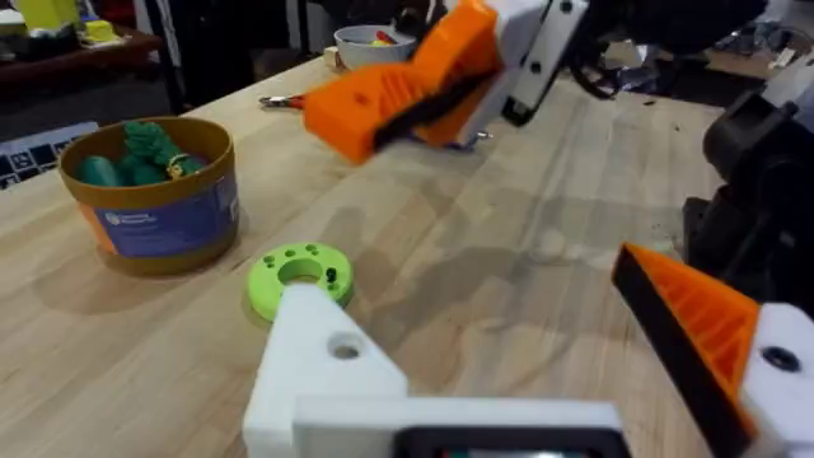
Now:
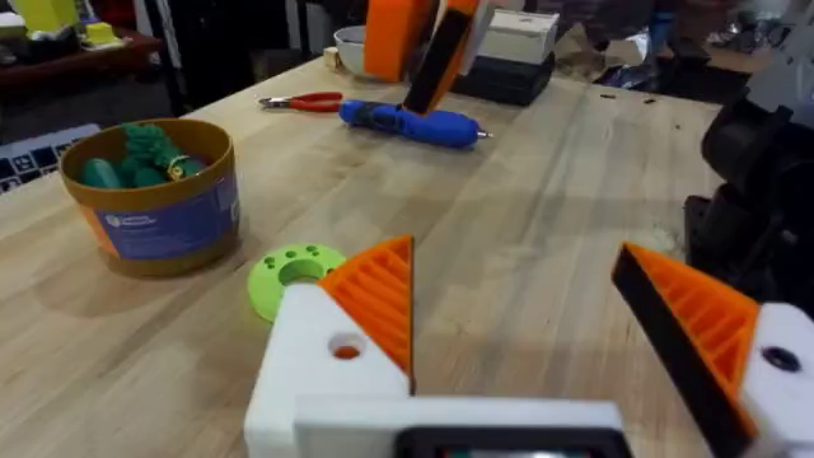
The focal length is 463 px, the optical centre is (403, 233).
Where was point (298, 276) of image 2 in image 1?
[297, 275]
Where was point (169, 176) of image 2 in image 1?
[169, 174]
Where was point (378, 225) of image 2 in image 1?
[377, 225]
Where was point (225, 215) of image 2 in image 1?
[224, 214]
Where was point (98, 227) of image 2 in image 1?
[97, 225]
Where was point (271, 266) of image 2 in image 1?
[270, 265]
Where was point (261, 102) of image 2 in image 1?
[261, 101]
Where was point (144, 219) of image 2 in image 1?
[143, 217]
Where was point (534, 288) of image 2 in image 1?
[534, 288]
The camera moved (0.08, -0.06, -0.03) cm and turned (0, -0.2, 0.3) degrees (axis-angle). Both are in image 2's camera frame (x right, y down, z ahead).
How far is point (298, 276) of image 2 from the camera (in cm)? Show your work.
In image 1: (297, 275)
Lens distortion: small
Without the rotation = (297, 275) rotated by (0, 0.2, -0.3) degrees = (299, 276)
Parallax in x = 299 - 298 = 1 px, too small to triangulate
Depth by eye ≈ 41.5 cm
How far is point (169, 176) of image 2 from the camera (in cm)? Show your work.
In image 1: (169, 174)
Lens distortion: small
Without the rotation = (169, 174) rotated by (0, 0.2, -0.3) degrees = (171, 175)
Parallax in x = 171 - 169 = 2 px, too small to triangulate
Depth by eye ≈ 42.6 cm
